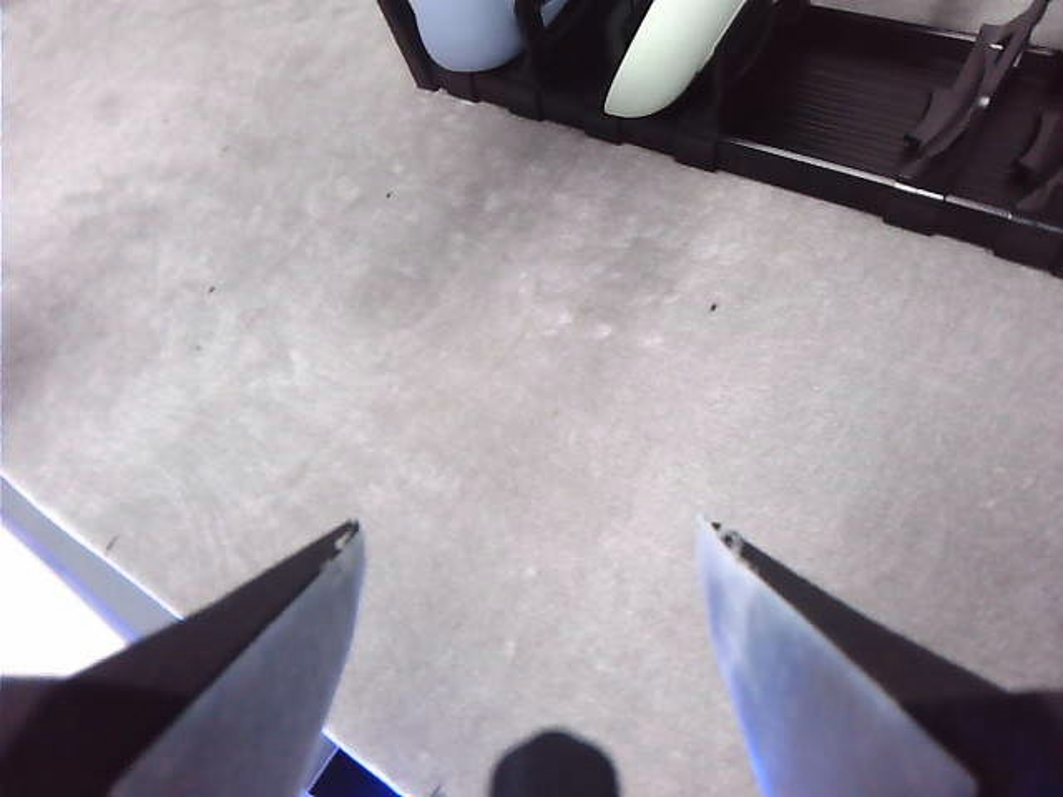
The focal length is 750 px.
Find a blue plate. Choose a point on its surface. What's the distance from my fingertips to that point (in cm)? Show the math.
Where the fingertips would meet: pixel (544, 540), depth ≈ 13.4 cm
Blue plate: pixel (467, 30), depth ≈ 39.6 cm
Ahead = object depth − fingertip depth = 39.6 − 13.4 = 26.2 cm
Right of the fingertips ≈ -4.0 cm
Down from the fingertips ≈ -21.9 cm
Total distance = √(ahead² + right² + down²) = √(26.2² + (-4.0)² + (-21.9)²) = 34.4 cm
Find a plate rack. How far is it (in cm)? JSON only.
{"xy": [864, 125], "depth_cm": 39.1}
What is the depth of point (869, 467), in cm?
31.6
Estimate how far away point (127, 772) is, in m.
0.07
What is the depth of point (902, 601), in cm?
29.0
